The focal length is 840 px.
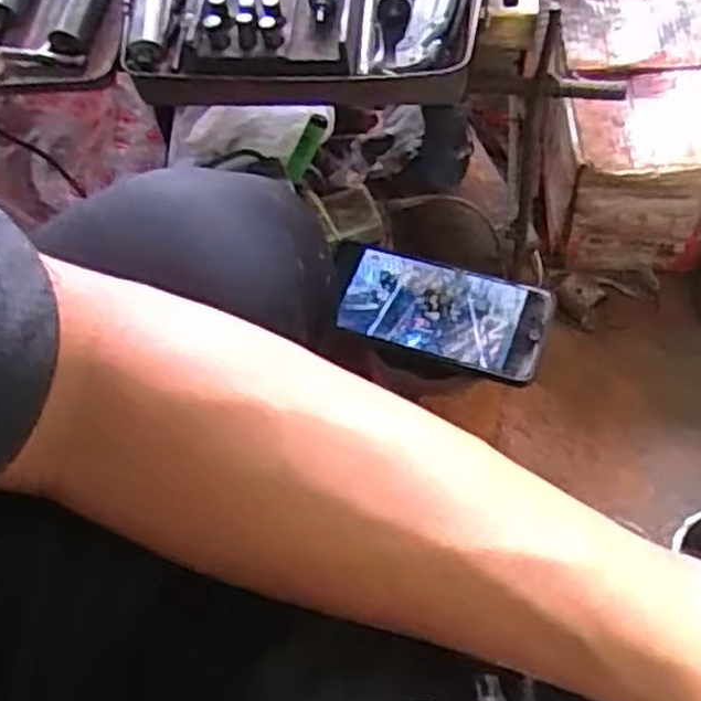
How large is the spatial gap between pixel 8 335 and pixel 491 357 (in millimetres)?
375

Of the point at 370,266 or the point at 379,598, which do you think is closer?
the point at 379,598

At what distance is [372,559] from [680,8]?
68.1cm

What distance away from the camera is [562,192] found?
0.75 meters

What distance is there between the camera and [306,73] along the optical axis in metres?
0.48

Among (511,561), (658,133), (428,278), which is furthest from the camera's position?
(658,133)

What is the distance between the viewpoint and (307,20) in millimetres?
488

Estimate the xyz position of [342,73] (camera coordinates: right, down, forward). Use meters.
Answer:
(-0.004, -0.158, 0.473)

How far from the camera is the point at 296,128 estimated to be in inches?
30.97

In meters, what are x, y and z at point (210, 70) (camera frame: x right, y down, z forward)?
(-0.080, -0.162, 0.483)

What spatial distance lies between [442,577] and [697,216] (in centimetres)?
58.0

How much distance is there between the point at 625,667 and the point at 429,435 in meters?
0.09

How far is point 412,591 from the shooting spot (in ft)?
0.88

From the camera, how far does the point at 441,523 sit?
268mm

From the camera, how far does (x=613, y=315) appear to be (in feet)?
2.63

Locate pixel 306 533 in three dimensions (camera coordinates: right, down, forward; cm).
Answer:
(-1.3, 5.7, 26.8)

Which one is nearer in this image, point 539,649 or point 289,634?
point 539,649

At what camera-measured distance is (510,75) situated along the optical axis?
55.9cm

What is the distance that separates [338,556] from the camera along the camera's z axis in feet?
0.88

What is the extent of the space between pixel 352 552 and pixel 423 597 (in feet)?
0.09

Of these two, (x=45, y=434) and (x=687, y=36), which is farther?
(x=687, y=36)

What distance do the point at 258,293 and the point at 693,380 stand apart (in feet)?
1.87

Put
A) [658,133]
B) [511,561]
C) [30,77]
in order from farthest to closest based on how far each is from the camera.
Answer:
[658,133] → [30,77] → [511,561]
